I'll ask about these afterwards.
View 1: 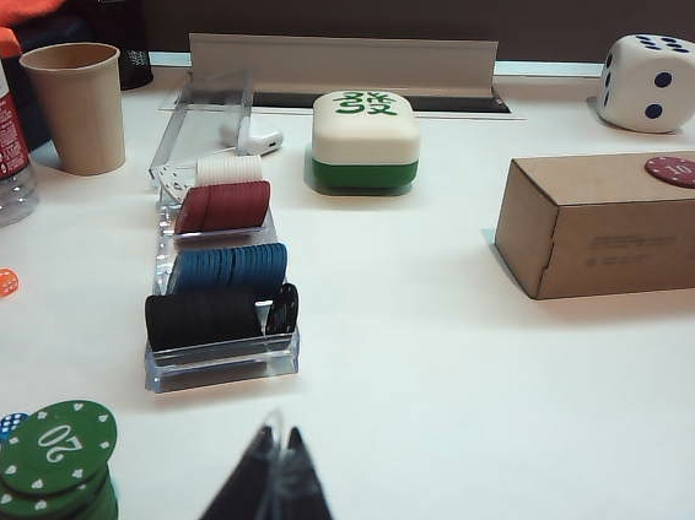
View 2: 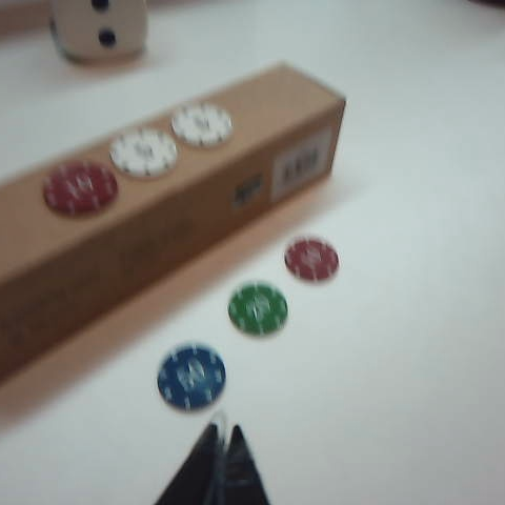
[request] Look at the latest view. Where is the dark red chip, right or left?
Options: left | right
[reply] left
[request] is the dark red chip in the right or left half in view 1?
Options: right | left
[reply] right
